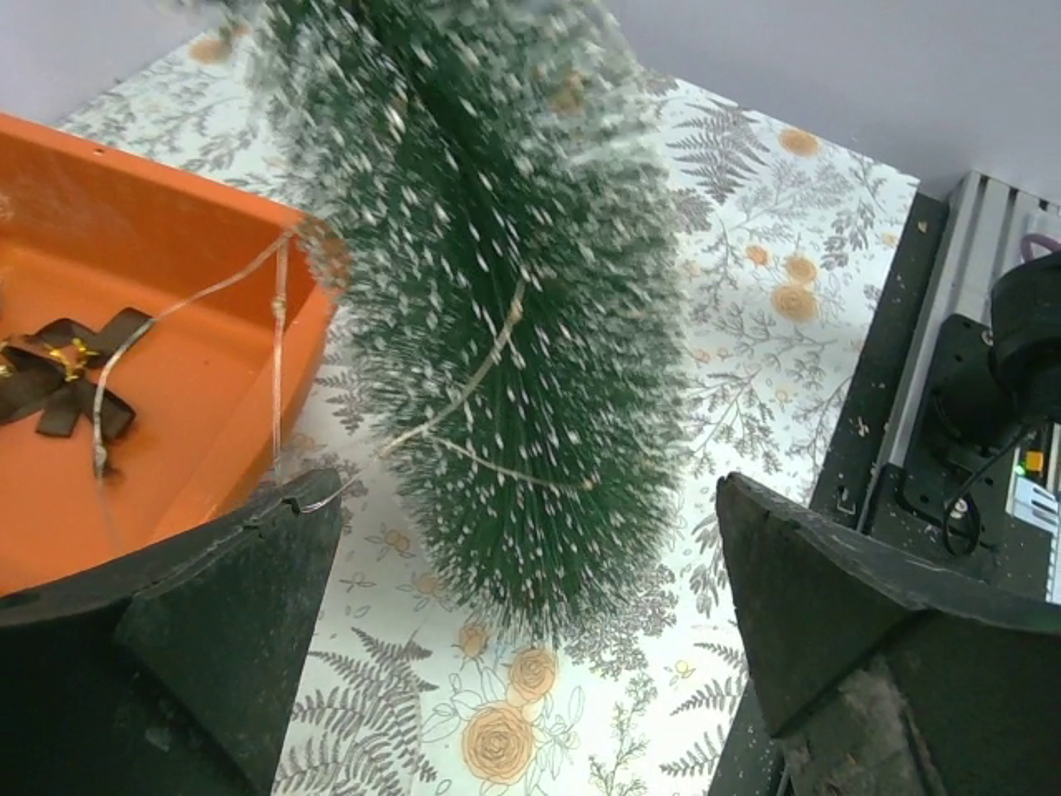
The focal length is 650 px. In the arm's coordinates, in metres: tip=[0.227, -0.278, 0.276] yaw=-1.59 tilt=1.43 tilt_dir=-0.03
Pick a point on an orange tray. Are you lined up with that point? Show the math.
Orange tray: pixel (108, 231)
Going straight down, the gripper lands at: (488, 680)
Gap right in the picture ≈ -0.277 m
Gap up in the picture ≈ 0.273 m
Picture right, in the arm's axes = (cos(yaw), sin(yaw)) = (cos(-1.59), sin(-1.59)) = (-0.019, -1.000)
Picture up, in the arm's axes = (-sin(yaw), cos(yaw)) = (1.000, -0.019)
Move = gap right × picture right + gap up × picture up = -0.277 × (-0.019, -1.000) + 0.273 × (1.000, -0.019) = (0.278, 0.272) m
Target = tip + move = (0.227, -0.278) + (0.278, 0.272) = (0.505, -0.006) m
Distance to move = √(0.278² + 0.272²) = 0.389 m
Lined up (within 0.02 m)? 0.389 ≥ 0.02, so no
